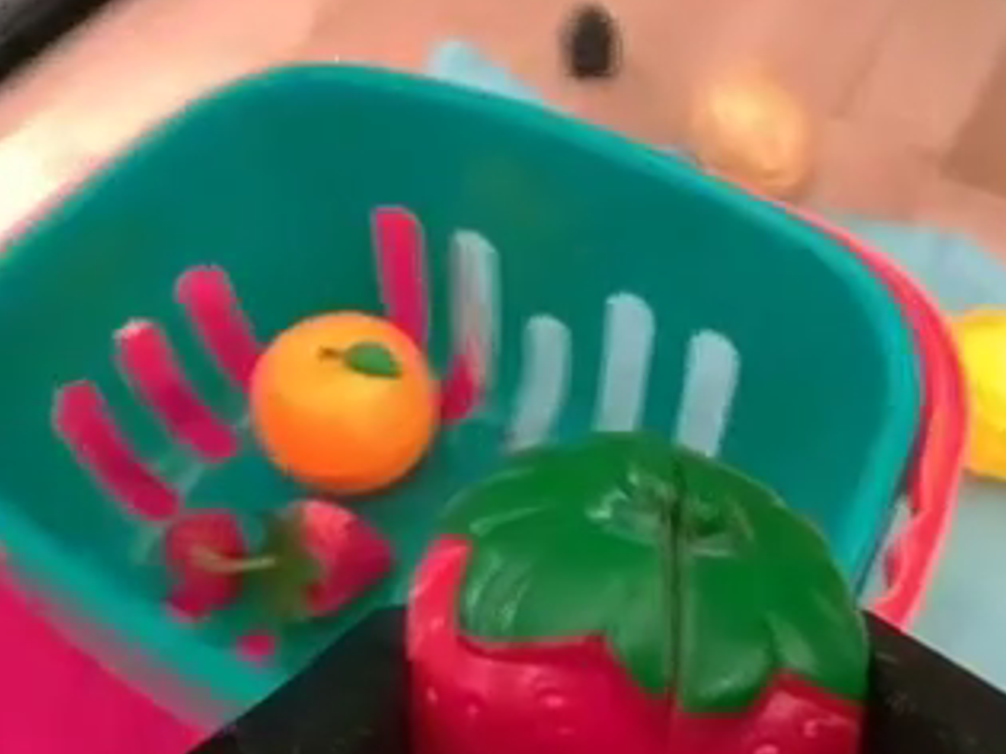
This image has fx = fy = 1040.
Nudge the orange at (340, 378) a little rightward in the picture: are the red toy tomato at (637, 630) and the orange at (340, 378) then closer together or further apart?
Closer together

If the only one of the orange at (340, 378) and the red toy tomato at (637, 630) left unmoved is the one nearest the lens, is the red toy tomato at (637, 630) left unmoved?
Yes

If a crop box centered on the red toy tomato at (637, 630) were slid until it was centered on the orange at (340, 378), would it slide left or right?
Left

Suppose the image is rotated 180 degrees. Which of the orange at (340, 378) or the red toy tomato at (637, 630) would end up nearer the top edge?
The red toy tomato

